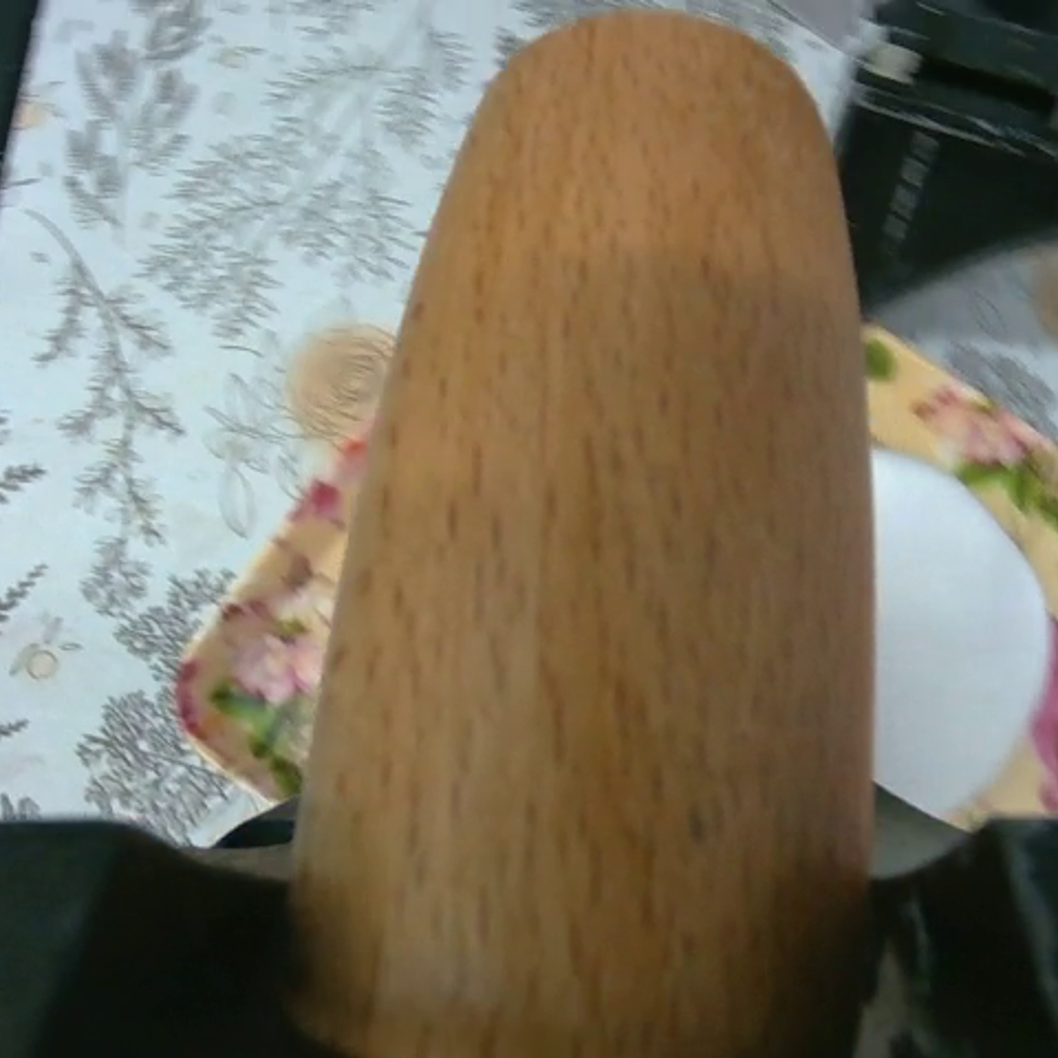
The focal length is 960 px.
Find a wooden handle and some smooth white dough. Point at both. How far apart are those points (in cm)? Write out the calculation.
Wooden handle: at (585, 825), depth ≈ 4.9 cm
Smooth white dough: at (962, 616), depth ≈ 27.5 cm
Offset in the image plane ≈ 10.5 cm
Depth offset = 27.5 − 4.9 = 22.6 cm
Distance = √(offset in the image plane² + depth offset²) = √(10.5² + 22.6²) = 24.9 cm
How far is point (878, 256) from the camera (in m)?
0.268
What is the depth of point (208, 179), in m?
0.299
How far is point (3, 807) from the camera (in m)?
0.253
